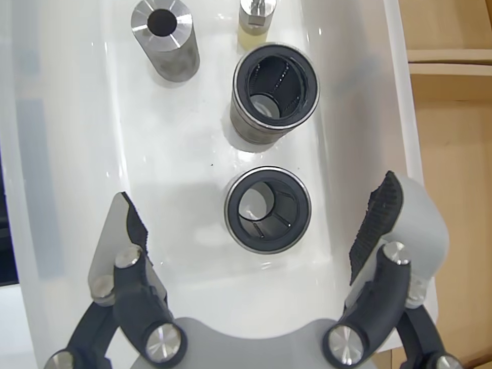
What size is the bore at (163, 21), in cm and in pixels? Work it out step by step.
True size ≈ 1.8 cm
Edges: (152, 33), (172, 13)
Size in pixels = √((172 - 152)² + (33 - 13)²) = 28 px
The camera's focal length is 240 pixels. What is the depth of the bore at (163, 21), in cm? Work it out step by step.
Distance = focal length × true size / size in pixels = 240 × 1.8 / 28 = 15.4 cm
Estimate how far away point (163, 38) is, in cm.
15.1
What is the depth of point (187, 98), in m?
0.202
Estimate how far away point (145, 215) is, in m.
0.197
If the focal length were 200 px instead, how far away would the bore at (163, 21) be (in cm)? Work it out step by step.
Distance = focal length × true size / size in pixels = 200 × 1.8 / 28 = 12.9 cm
